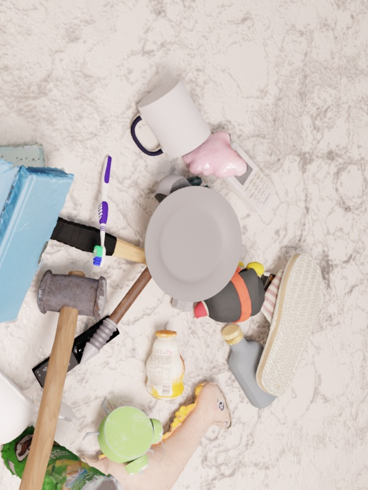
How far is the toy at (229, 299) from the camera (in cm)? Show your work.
Edges: (197, 318), (259, 263)
Physical span ≈ 14.1 cm
Apparent span = √((259 - 197)² + (318 - 263)²) = 83 px
Focal length ≈ 630 px
Distance = focal length × physical span / apparent span = 630 × 14.1 / 83 = 107.0 cm
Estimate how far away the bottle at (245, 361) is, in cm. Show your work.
Edges: (235, 324), (259, 408)
Physical span ≈ 15.7 cm
Apparent span = √((259 - 235)² + (408 - 324)²) = 87 px
Distance = focal length × physical span / apparent span = 630 × 15.7 / 87 = 113.7 cm
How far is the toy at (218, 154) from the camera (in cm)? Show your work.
Edges: (183, 161), (229, 134)
Physical span ≈ 8.8 cm
Apparent span = √((229 - 183)² + (161 - 134)²) = 53 px
Distance = focal length × physical span / apparent span = 630 × 8.8 / 53 = 104.6 cm
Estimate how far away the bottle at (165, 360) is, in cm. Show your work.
Edges: (164, 329), (164, 400)
Physical span ≈ 11.4 cm
Apparent span = 400 - 329 = 71 px
Distance = focal length × physical span / apparent span = 630 × 11.4 / 71 = 101.2 cm
